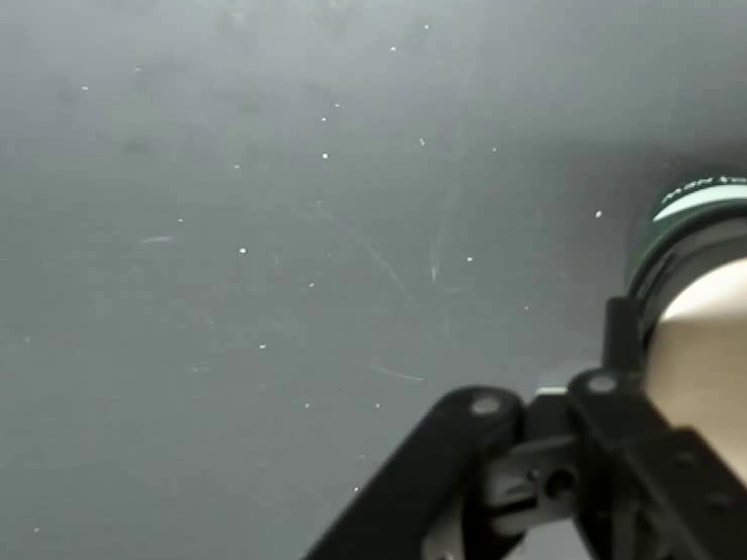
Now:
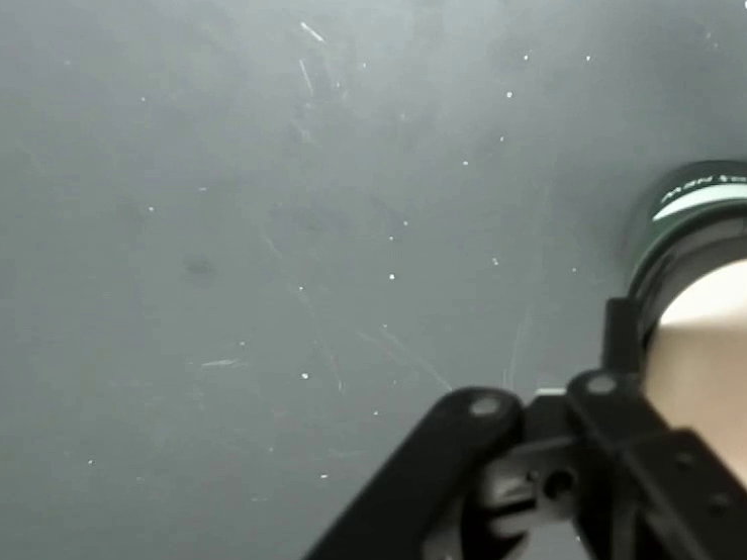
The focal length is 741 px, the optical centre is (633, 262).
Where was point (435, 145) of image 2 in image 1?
[364, 31]
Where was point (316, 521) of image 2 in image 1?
[257, 387]
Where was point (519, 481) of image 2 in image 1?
on the gripper
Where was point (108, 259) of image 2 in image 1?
[43, 137]
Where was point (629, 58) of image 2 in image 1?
out of view
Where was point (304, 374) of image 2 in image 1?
[243, 248]
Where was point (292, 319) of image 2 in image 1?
[230, 196]
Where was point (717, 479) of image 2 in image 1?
on the gripper
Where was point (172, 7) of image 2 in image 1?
out of view
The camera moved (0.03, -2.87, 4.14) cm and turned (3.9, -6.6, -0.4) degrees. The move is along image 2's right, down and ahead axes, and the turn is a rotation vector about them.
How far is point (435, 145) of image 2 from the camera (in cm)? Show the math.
Match in image 1: (364, 31)
Lens distortion: small
With the camera's turn undone = (364, 31) rotated by (-3.9, 6.6, 0.4) degrees = (462, 91)
Disparity in y = 91 − 145 = -54 px
Pixels from centre = 91 − 262 = -171 px
Depth = (focal length × move down − pixels from centre × move ahead) ÷ disparity = (741 × (-2.87) − (-171) × 4.14) ÷ (-54) = (-2126.67 − (-707.94)) ÷ (-54) = -1418.73 ÷ (-54) = 26.3 cm
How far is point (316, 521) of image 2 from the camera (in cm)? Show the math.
Match in image 1: (257, 387)
Lens distortion: small
With the camera's turn undone = (257, 387) rotated by (-3.9, 6.6, 0.4) degrees = (354, 430)
Disparity in y = 430 − 521 = -91 px
Pixels from centre = 430 − 262 = 168 px
Depth = (focal length × move down − pixels from centre × move ahead) ÷ disparity = (741 × (-2.87) − 168 × 4.14) ÷ (-91) = (-2126.67 − 695.52) ÷ (-91) = -2822.19 ÷ (-91) = 31.0 cm
